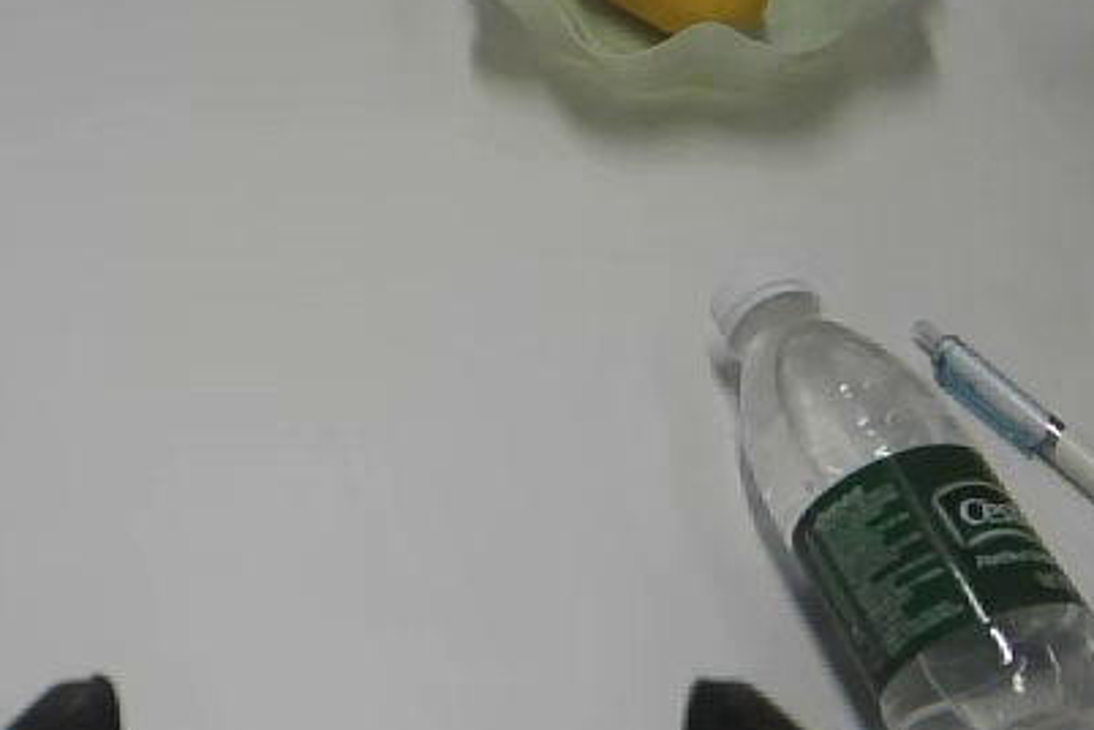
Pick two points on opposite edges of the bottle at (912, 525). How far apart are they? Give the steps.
Real size ~ 5.6 cm
Opposite edges: (811, 582), (997, 479)
Size in the image = sqrt((997 - 811)**2 + (582 - 479)**2) = 213 px
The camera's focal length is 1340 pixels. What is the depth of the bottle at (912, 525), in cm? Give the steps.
Depth = focal length * real size / size in the image = 1340 * 5.6 / 213 = 35.2 cm
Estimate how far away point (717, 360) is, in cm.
47.1
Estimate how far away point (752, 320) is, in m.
0.43
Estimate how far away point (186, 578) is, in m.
0.42
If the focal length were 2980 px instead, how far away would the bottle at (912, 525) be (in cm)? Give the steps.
Depth = focal length * real size / size in the image = 2980 * 5.6 / 213 = 78.3 cm
